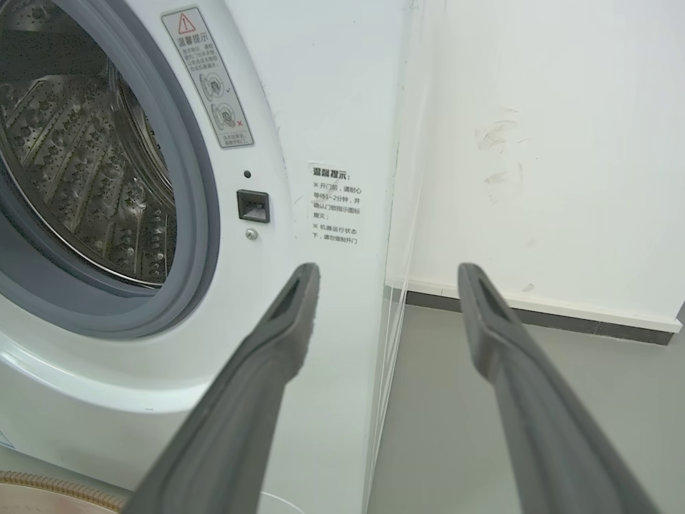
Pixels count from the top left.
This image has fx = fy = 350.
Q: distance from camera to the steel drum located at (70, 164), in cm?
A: approx. 61.6 centimetres
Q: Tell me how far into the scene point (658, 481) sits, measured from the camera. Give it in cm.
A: approx. 51.4 centimetres
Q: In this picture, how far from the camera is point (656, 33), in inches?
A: approx. 21.7 inches
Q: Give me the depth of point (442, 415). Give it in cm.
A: approx. 65.5 centimetres
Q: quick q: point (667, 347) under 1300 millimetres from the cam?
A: yes
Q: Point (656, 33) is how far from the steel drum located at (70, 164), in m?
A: approx. 1.052 metres
